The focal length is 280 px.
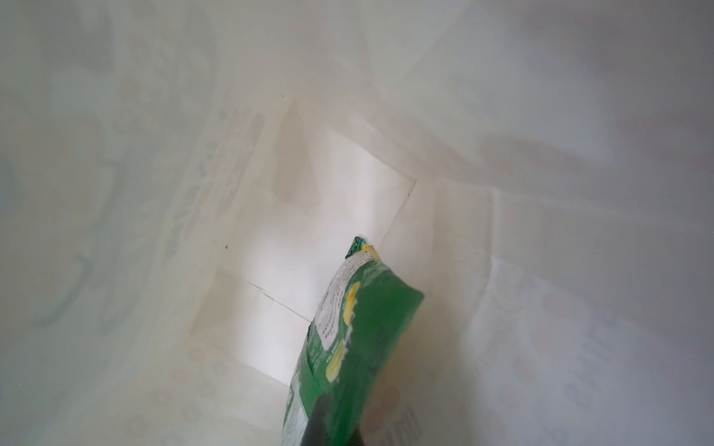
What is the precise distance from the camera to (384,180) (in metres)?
0.244

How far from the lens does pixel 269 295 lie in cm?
26.4

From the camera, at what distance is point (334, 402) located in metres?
0.077

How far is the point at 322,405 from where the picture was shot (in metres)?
0.079

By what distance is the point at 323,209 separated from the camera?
0.838ft

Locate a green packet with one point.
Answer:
(355, 329)

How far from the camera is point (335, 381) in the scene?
81 millimetres

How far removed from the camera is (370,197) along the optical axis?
0.250 m

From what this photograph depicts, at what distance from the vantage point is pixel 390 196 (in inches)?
9.48
